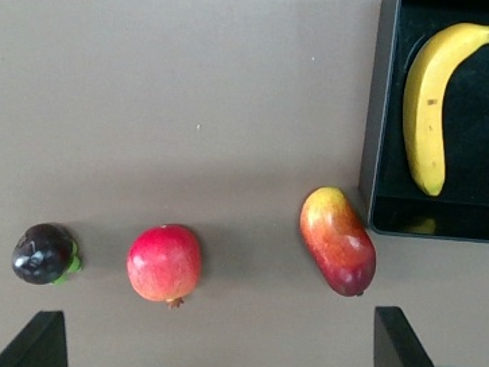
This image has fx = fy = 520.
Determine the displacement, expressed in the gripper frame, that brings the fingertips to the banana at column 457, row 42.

21.1 cm right, then 11.1 cm up, then 36.8 cm forward

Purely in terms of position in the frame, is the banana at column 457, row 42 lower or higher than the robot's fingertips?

higher

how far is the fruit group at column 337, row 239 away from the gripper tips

38.1 cm

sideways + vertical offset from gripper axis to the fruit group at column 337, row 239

9.2 cm right, then 8.7 cm down

